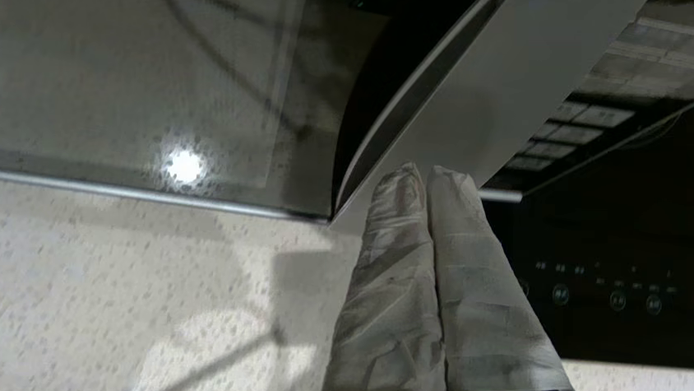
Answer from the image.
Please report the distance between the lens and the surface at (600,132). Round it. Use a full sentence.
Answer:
The depth of the surface at (600,132) is 0.25 meters.
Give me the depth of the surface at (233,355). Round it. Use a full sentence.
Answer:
The surface at (233,355) sits 0.30 meters from the camera.
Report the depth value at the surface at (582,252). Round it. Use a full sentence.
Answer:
The surface at (582,252) is at a depth of 0.36 meters.
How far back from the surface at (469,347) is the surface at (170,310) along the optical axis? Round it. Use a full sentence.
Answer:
Relative to the camera, the surface at (170,310) is deeper than the surface at (469,347) by 0.22 meters.
